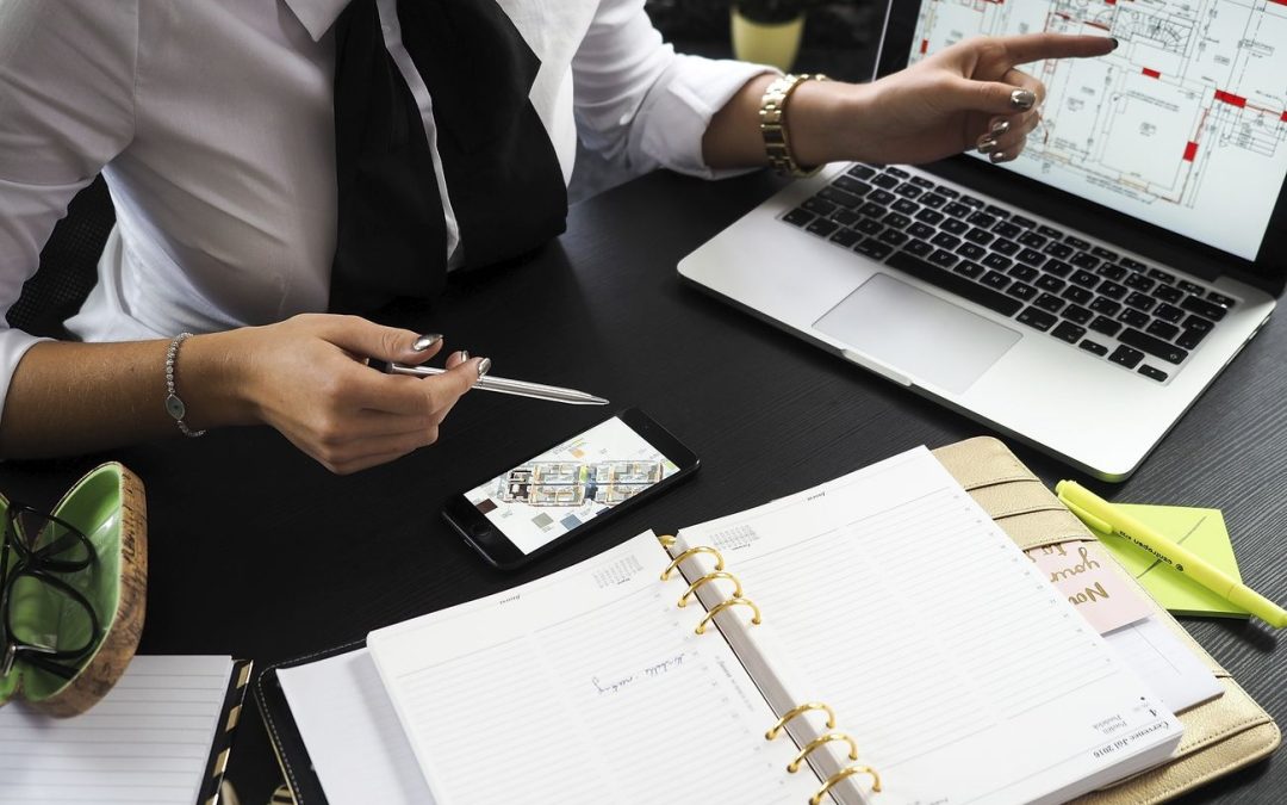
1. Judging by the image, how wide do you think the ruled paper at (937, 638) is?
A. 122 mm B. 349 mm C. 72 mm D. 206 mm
A
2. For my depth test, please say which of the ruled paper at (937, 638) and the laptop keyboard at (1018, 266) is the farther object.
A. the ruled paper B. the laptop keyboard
B
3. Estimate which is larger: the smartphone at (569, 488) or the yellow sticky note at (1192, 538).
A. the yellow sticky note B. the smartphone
B
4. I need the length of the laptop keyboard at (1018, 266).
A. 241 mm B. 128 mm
A
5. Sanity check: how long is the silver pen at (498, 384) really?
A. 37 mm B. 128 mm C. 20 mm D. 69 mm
B
